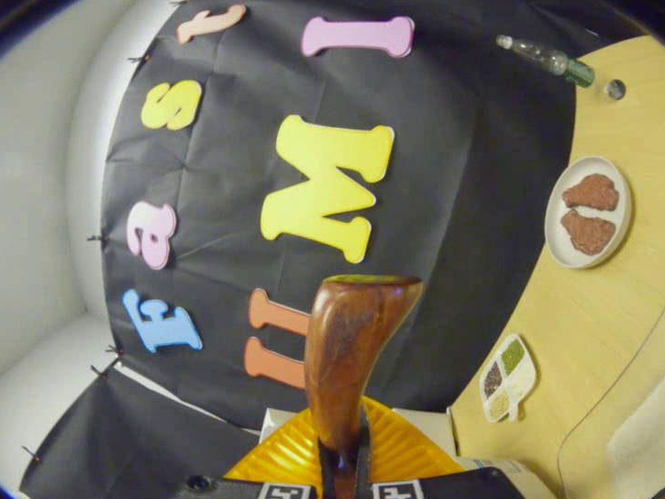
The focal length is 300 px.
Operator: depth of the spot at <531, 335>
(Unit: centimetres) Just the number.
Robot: 46.5
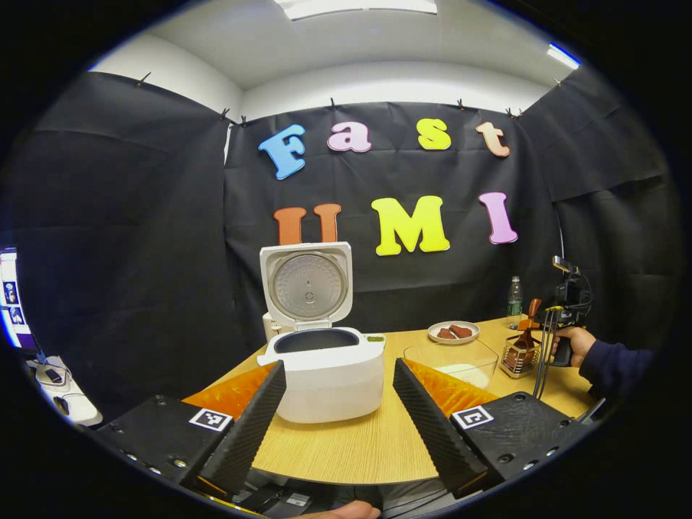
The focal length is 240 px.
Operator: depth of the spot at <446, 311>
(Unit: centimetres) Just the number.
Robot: 98.4
